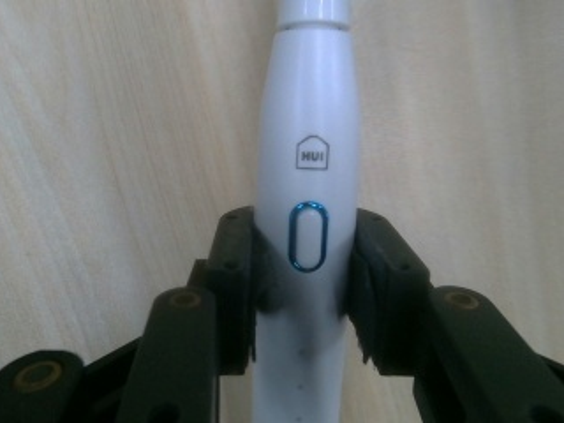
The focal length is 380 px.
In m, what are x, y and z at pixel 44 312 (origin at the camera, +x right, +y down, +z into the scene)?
(-0.086, 0.037, 0.134)

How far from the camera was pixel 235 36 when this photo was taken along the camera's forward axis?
4.69 inches

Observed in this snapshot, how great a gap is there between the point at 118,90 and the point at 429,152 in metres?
0.105

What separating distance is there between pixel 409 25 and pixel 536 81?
0.156 ft

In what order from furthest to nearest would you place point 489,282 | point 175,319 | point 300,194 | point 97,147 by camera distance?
point 489,282, point 97,147, point 300,194, point 175,319

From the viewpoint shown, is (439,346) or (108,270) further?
(108,270)

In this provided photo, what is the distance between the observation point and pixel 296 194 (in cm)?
8.4

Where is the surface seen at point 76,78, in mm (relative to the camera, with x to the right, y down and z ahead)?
(-65, -42, 118)

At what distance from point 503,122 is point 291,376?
0.357 ft

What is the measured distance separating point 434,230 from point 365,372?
0.200 feet

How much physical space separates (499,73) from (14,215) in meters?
0.169

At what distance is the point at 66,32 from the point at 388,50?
10.1 centimetres

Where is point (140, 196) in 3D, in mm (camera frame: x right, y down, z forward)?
(-48, -5, 127)

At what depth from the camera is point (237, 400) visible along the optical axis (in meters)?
0.143

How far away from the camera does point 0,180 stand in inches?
4.81

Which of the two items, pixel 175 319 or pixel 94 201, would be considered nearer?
pixel 175 319

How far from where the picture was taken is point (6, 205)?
124 mm

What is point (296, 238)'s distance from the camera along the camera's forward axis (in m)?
0.085

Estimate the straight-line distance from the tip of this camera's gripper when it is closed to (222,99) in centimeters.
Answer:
4.9

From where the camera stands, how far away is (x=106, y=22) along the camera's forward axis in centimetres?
11.5

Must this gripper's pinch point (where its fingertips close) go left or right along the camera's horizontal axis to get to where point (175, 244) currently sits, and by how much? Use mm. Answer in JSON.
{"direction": "left", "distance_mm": 41}

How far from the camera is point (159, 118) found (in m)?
0.122

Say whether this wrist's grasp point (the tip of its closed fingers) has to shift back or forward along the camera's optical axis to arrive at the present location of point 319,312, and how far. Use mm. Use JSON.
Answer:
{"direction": "back", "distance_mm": 23}

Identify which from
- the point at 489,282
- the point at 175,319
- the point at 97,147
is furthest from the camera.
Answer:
the point at 489,282

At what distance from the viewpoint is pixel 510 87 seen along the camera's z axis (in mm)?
130

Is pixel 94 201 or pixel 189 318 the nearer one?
pixel 189 318

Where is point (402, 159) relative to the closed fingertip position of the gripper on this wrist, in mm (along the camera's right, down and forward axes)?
(38, -24, 20)
